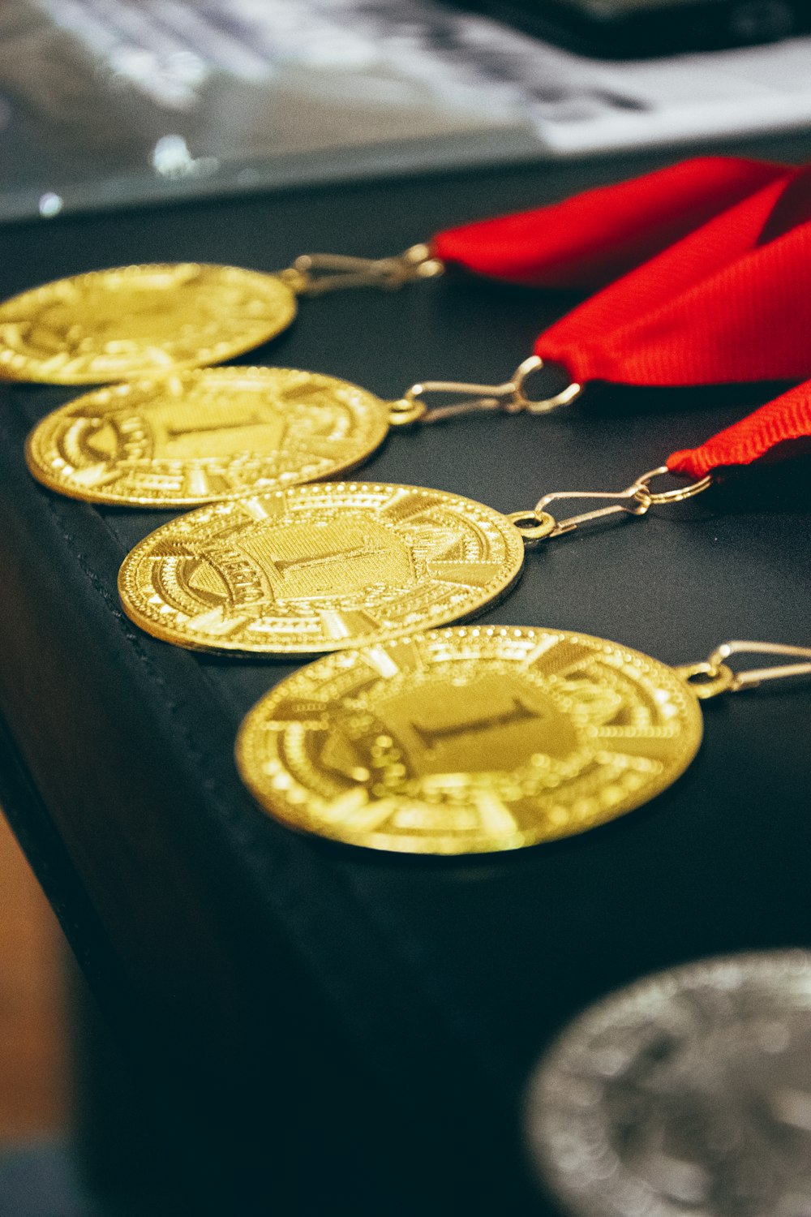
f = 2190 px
[request] Please estimate the real-world length of the round gold medal at (469, 739), taking its longest visible dimension. In cm, please.
[reply] 4.8 cm.
[request] So how long's the gold medal at (337, 562), in cm?
[reply] 7.1 cm.
[request] The metal clasp at (621, 504): how long, in cm?
[reply] 2.6 cm.
